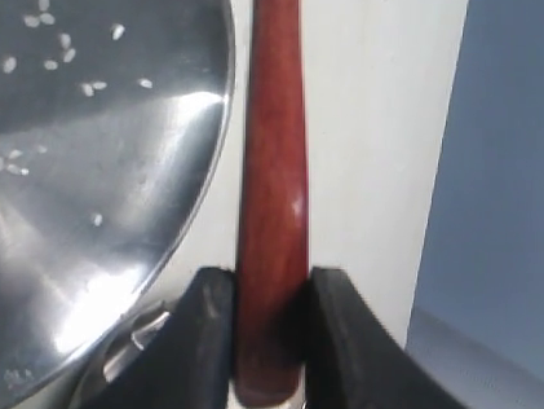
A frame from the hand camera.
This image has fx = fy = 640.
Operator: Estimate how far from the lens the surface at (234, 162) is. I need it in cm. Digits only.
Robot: 32.2
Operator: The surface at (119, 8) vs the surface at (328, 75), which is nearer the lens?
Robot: surface at (119, 8)
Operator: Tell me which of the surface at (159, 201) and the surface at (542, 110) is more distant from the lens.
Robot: surface at (542, 110)
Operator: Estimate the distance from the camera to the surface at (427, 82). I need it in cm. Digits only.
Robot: 49.4
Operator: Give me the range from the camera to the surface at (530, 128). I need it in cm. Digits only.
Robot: 79.1
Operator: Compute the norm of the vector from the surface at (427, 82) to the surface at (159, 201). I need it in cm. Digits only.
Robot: 29.7
